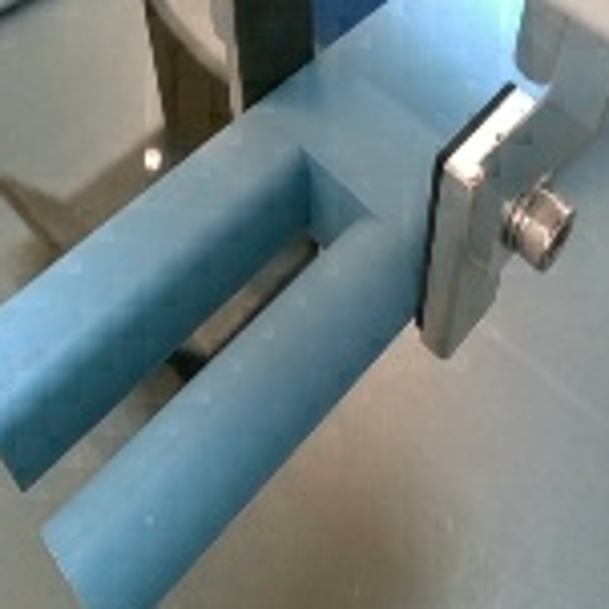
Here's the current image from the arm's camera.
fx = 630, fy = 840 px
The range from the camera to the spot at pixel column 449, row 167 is 111 millimeters.
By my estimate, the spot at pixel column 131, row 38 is 442 millimeters from the camera.
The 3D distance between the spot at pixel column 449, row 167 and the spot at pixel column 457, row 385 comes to 186 millimeters.
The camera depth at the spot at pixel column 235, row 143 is 144 millimeters.
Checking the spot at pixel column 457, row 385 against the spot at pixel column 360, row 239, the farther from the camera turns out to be the spot at pixel column 457, row 385.
